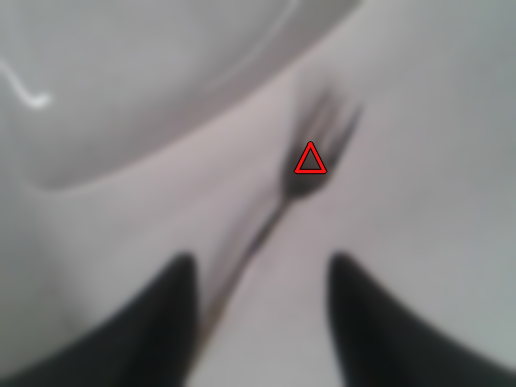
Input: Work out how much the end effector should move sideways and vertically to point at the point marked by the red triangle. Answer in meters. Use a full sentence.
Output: The alignment correction needed for the point marked by the red triangle in the gripper frame is 0.024 metres to the right and 0.015 metres up.
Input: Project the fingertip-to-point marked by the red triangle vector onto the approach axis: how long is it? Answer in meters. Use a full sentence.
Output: Along the gripper's pointing direction, the point marked by the red triangle lies ahead of the fingertips by 0.074 metres.
